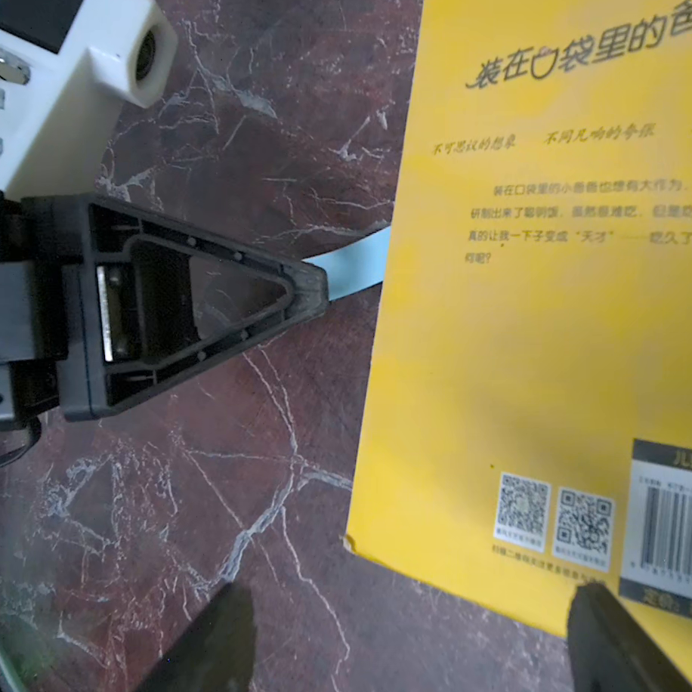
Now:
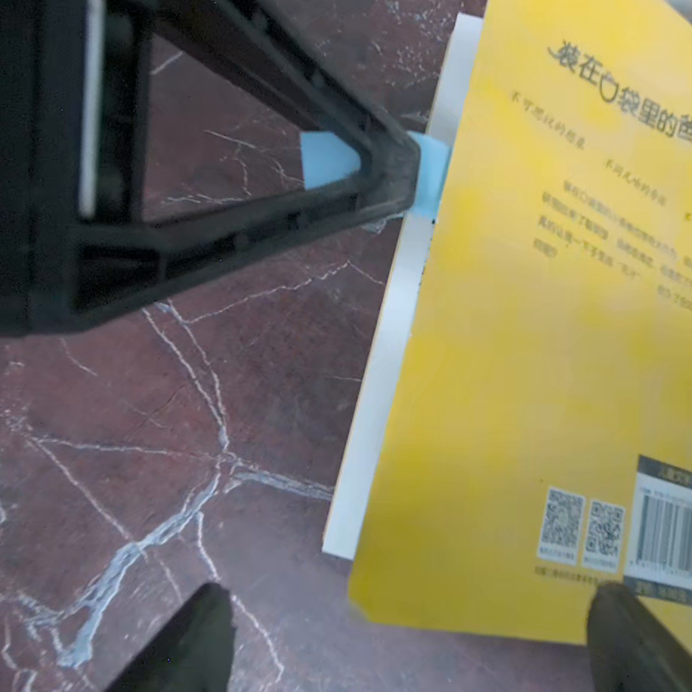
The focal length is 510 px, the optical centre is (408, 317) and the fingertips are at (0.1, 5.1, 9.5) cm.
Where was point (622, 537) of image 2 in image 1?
[614, 533]
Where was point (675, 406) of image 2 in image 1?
out of view
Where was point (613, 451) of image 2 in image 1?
[593, 438]
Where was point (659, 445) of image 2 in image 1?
[670, 426]
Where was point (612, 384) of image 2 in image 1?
[580, 362]
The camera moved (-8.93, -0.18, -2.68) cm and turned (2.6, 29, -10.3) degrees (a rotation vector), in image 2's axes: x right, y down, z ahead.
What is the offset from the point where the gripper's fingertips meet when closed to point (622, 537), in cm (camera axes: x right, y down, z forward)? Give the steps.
In image 1: (614, 533)
Lens distortion: small
Corrected for the turn = (614, 533) rotated by (-2.6, -29, 10.3) degrees = (306, 559)
Parallax in x = 306 - 622 = -316 px
Pixels from centre = 306 - 408 = -102 px
Depth = (focal length * move right - pixels from centre * move ahead) / parallax = (510 * (-8.93) - (-102) * (-2.68)) / (-316) = (-4554.3 - 273.36) / (-316) = -4827.66 / (-316) = 15.3 cm
Right of the camera: about 6.5 cm
Down from the camera: about 6.2 cm
Offset = (right, down, depth) - fingertips = (6.5, 6.2, 15.3) - (0.1, 5.1, 9.5) = (6.4, 1.1, 5.8) cm
If I closed now, would that point be between the fingertips? no
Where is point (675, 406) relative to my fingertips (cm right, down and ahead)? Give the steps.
In image 1: out of view, so can't triangulate
Depth: about 17.0 cm
Right of the camera: about 8.9 cm
Down from the camera: about 2.8 cm
Offset = (right, down, depth) - fingertips = (8.9, 2.8, 17.0) - (0.1, 5.1, 9.5) = (8.8, -2.3, 7.5) cm
If I closed now, would that point be between the fingertips? no
